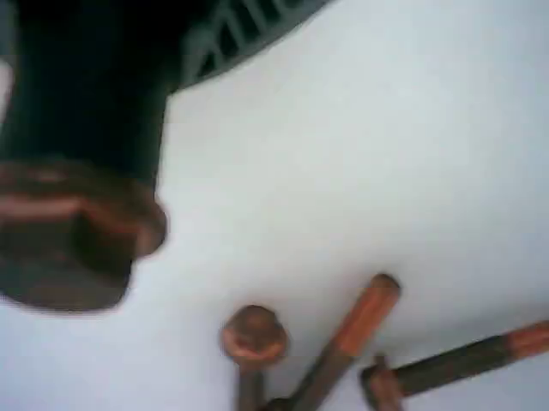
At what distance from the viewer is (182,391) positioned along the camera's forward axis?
18.3 centimetres

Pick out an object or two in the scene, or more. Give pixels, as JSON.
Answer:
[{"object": "bolt", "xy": [69, 239]}, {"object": "black sleeve", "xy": [85, 94]}]
